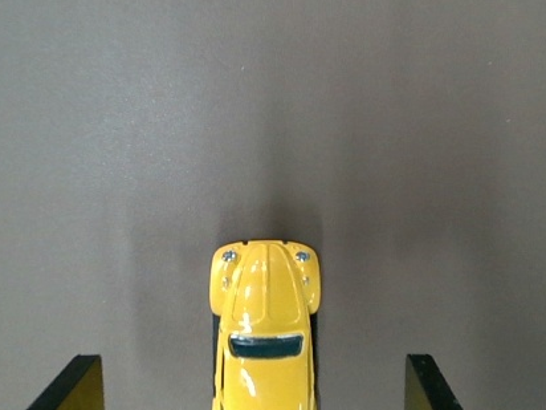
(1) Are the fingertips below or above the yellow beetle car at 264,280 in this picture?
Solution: below
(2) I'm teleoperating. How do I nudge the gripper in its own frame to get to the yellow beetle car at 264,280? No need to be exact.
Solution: 0 centimeters to the right, 1 centimeter up, 5 centimeters forward
